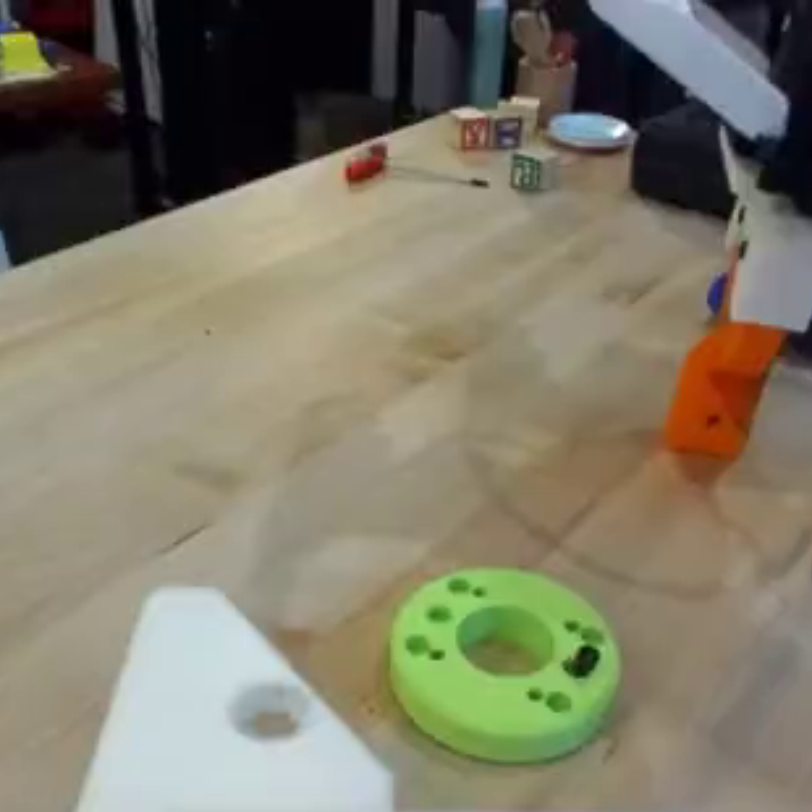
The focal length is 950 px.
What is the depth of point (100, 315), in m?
0.616
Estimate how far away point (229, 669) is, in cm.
11.8
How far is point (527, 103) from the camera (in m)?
0.926
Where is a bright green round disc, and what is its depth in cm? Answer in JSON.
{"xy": [501, 643], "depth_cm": 38.8}
